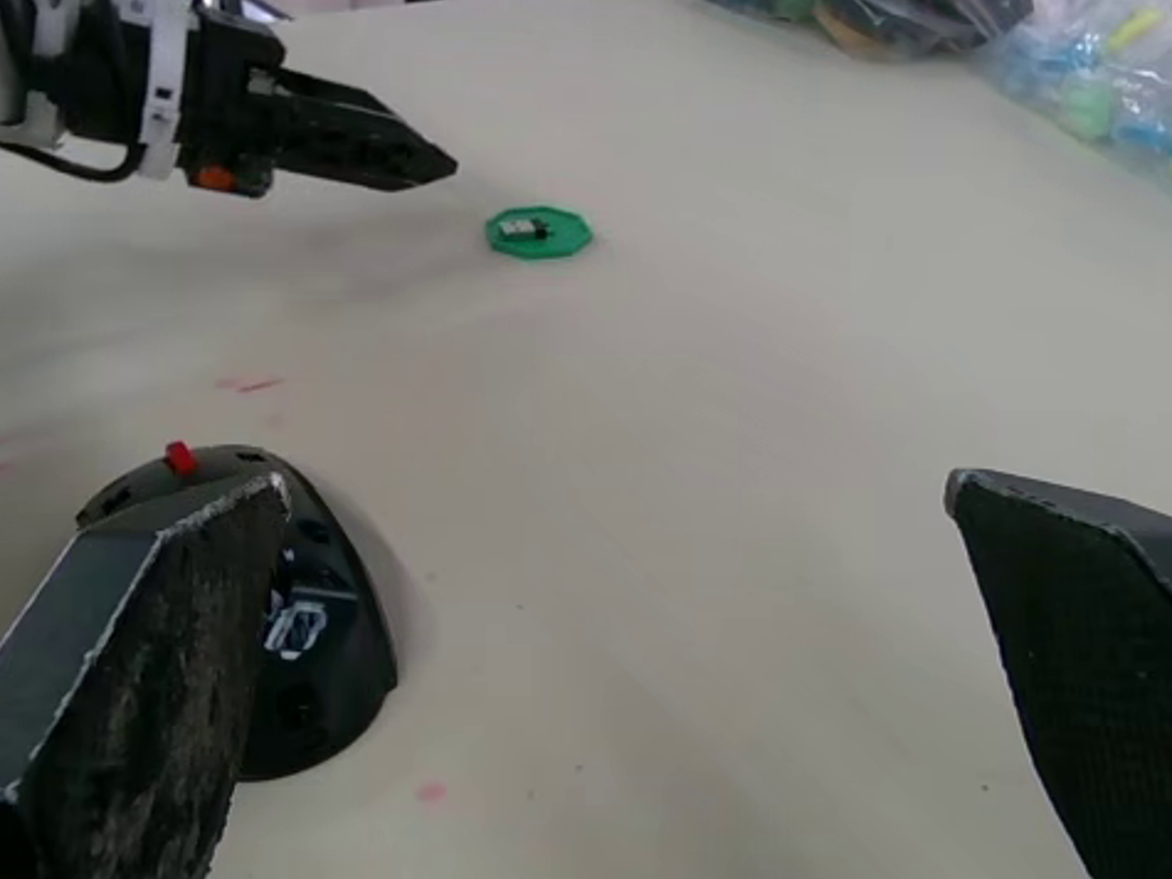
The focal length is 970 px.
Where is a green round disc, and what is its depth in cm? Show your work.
Pixel: (529, 233)
Endpoints: (487, 233), (590, 233)
Size in pixels = 590 - 487 = 103 px
Actual size: about 4.6 cm
Distance from the camera = focal length * actual size / size in pixels = 970 * 4.6 / 103 = 43.3 cm
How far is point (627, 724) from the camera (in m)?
0.223
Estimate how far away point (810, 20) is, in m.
0.761
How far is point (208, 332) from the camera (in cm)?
36.2
